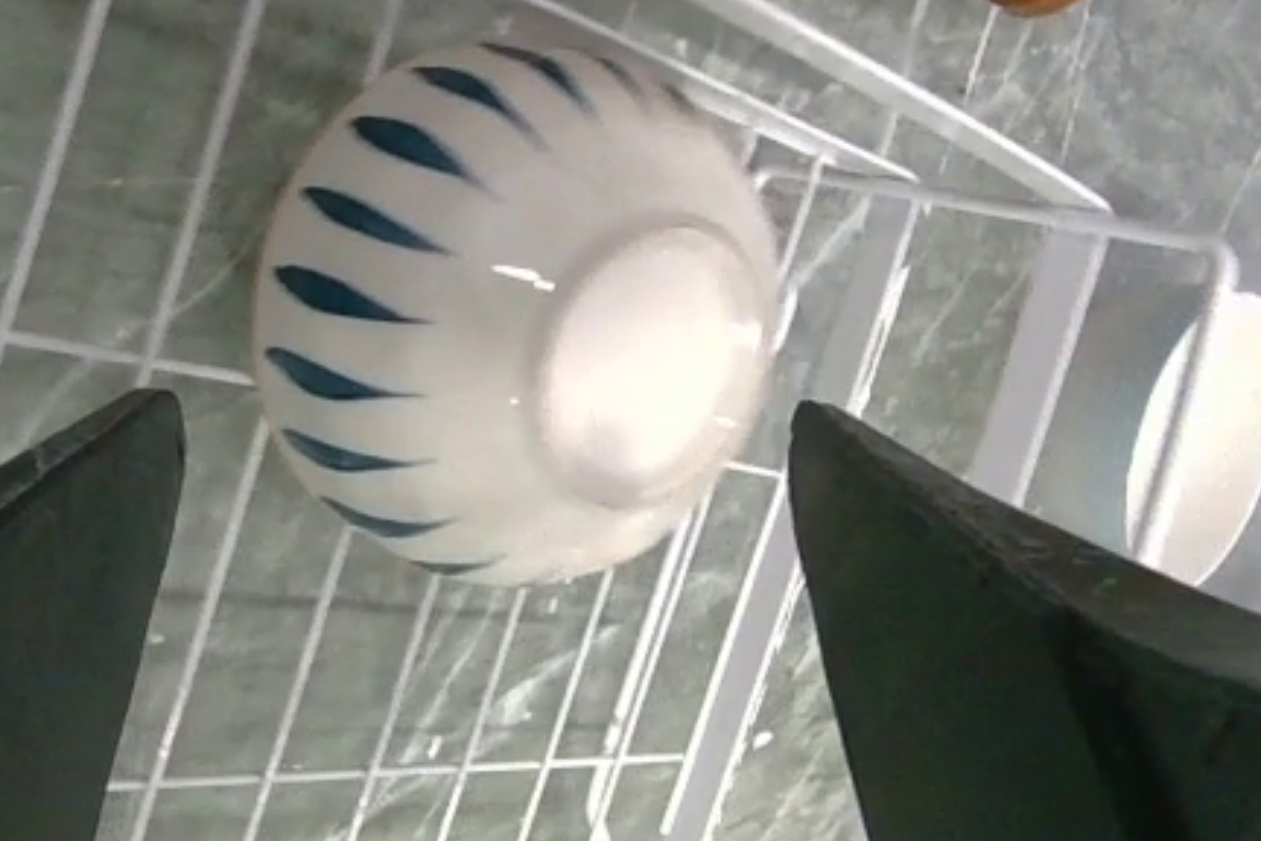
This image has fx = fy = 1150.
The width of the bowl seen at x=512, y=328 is 9.7 centimeters.
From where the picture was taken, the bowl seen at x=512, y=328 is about 19.1 centimeters away.
